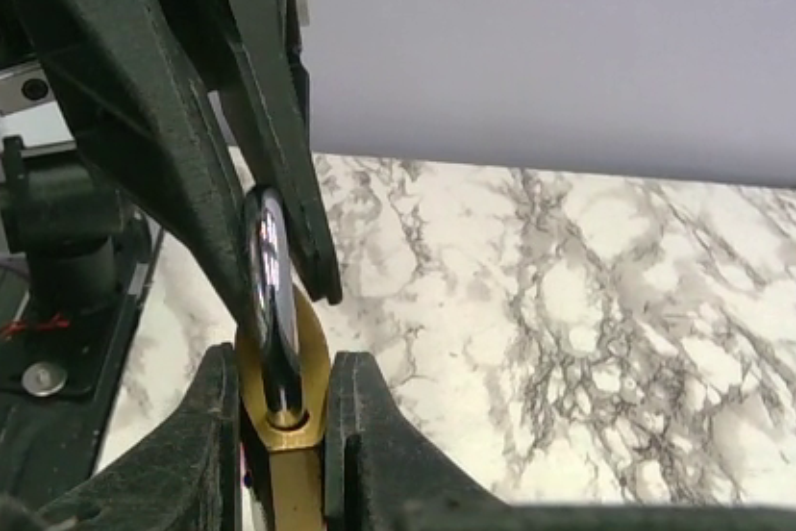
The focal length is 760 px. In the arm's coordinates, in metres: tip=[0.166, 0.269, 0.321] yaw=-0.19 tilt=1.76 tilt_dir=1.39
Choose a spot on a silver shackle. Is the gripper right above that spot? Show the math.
Silver shackle: pixel (268, 283)
Going straight down, the gripper lands at: (297, 361)
Gap right in the picture ≈ -0.006 m
Gap up in the picture ≈ -0.007 m, after correcting for the viewing angle (in raw pixels, the point is above the landing spot)
Picture right, in the arm's axes = (cos(yaw), sin(yaw)) = (cos(-0.19), sin(-0.19)) = (0.982, -0.189)
Picture up, in the arm's axes = (-sin(yaw), cos(yaw)) = (0.189, 0.982)
Move = gap right × picture right + gap up × picture up = -0.006 × (0.982, -0.189) + (-0.007) × (0.189, 0.982) = (-0.007, -0.006) m
Goal = tip + move = (0.166, 0.269) + (-0.007, -0.006) = (0.159, 0.263) m
Length of the move = √((-0.007)² + (-0.006)²) = 0.009 m
Lined up (within 0.02 m)? 0.009 < 0.02, so yes
